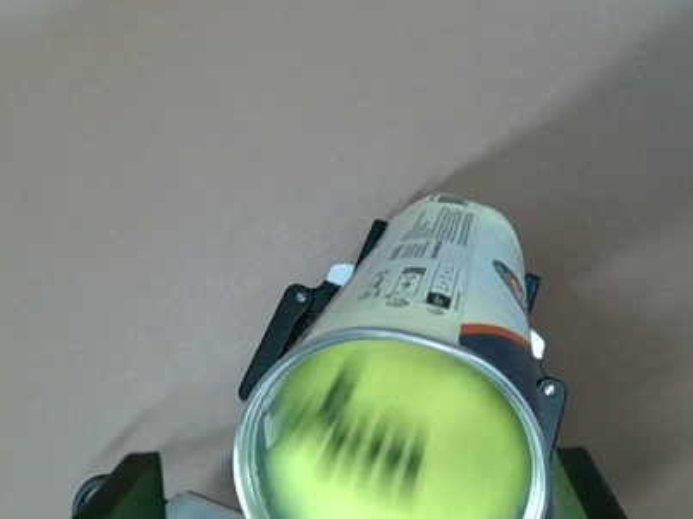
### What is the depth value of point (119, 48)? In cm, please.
39

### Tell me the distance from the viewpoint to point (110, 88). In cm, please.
40

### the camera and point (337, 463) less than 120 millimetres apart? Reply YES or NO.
NO.

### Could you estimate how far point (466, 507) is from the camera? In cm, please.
17

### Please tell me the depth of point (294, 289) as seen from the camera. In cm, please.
33

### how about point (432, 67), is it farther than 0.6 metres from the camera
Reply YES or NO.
NO.

